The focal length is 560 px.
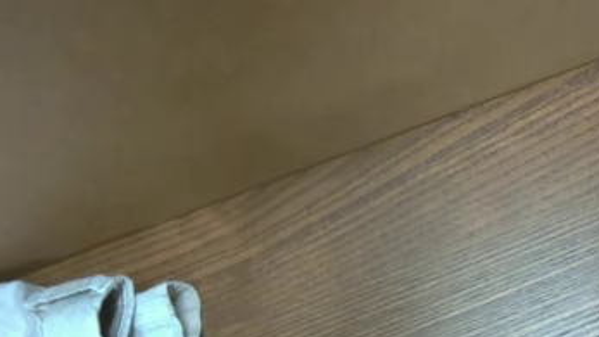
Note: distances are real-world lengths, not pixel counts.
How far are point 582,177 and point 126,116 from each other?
0.842ft

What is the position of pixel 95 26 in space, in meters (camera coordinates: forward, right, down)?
(0.216, -0.073, -0.051)

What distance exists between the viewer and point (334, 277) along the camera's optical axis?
1.104 ft

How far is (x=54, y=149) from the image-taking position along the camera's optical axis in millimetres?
273

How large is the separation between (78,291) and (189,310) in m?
0.066

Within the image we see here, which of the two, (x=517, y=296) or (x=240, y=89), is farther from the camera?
(x=517, y=296)

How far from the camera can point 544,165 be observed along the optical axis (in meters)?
0.332

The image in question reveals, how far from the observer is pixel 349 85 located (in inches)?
11.64

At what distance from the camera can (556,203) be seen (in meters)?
0.320

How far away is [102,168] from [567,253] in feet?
0.848

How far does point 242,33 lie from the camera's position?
24.0 centimetres

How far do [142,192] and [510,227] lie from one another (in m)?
0.216

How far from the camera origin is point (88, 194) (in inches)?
12.52

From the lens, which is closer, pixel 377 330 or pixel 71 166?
pixel 71 166

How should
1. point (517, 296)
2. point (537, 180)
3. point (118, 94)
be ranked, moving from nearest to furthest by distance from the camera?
point (118, 94), point (517, 296), point (537, 180)

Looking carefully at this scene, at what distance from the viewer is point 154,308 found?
324 millimetres

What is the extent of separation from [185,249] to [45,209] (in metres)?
0.087

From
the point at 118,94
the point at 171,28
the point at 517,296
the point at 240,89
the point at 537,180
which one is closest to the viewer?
the point at 171,28

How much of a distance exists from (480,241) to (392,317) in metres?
0.069

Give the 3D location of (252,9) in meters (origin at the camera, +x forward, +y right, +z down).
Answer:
(0.230, -0.018, -0.063)

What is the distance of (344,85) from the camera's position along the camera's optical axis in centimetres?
29.4

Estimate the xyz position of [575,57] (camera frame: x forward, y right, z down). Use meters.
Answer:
(0.339, 0.173, -0.070)

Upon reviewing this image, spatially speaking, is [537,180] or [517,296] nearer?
[517,296]
